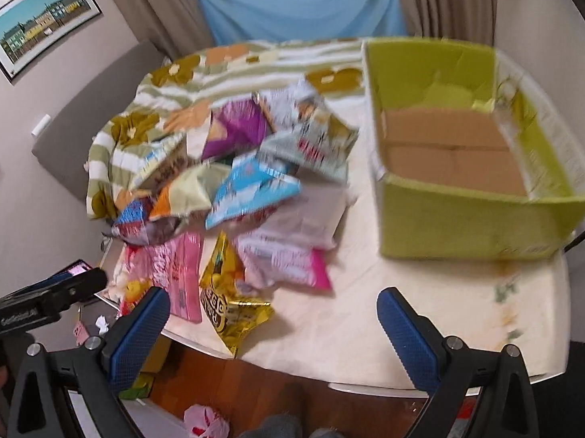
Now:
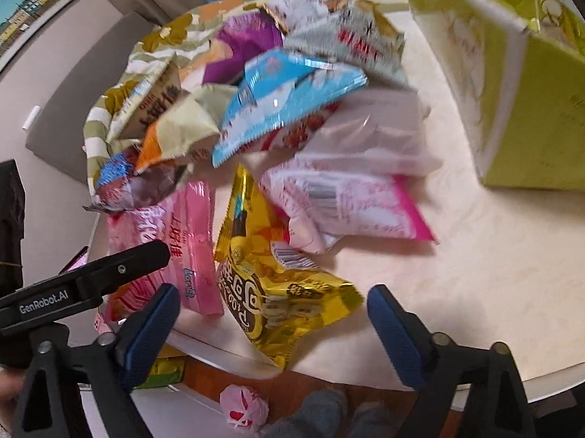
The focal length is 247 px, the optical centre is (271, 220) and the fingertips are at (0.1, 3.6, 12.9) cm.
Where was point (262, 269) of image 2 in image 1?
[228, 293]
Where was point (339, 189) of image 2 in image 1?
[274, 255]
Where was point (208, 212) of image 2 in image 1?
[198, 254]
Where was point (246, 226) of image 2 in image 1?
[221, 269]
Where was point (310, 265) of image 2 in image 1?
[255, 294]
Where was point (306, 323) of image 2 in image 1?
[248, 324]
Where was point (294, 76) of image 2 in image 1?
[260, 180]
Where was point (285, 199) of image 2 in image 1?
[244, 257]
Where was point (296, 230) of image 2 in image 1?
[248, 274]
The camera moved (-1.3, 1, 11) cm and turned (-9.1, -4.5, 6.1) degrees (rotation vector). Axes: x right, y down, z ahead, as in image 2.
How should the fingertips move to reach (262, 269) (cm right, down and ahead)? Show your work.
Match in image 1: (228, 293)
Lens distortion: too large to triangulate
Depth by eye ≈ 12.8 cm
Right of the camera = (x − centre x) × depth ÷ focal length = (262 − 271) × 12.8 ÷ 247 = -0.5 cm
Down from the camera = (y − centre y) × depth ÷ focal length = (269 − 220) × 12.8 ÷ 247 = 2.5 cm
Offset = (right, down, depth) − fingertips = (-0.5, 2.5, 12.8) − (0.1, 3.6, 12.9) = (-0.6, -1.1, -0.1) cm
Would closing now pinch that exact spot? maybe
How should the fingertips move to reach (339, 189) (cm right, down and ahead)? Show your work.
Match in image 1: (274, 255)
Lens distortion: too large to triangulate
Depth by eye ≈ 12.8 cm
Right of the camera ≈ 3.7 cm
Down from the camera ≈ -1.7 cm
Offset = (right, down, depth) − fingertips = (3.7, -1.7, 12.8) − (0.1, 3.6, 12.9) = (3.6, -5.3, -0.1) cm
Would closing now pinch that exact spot? no
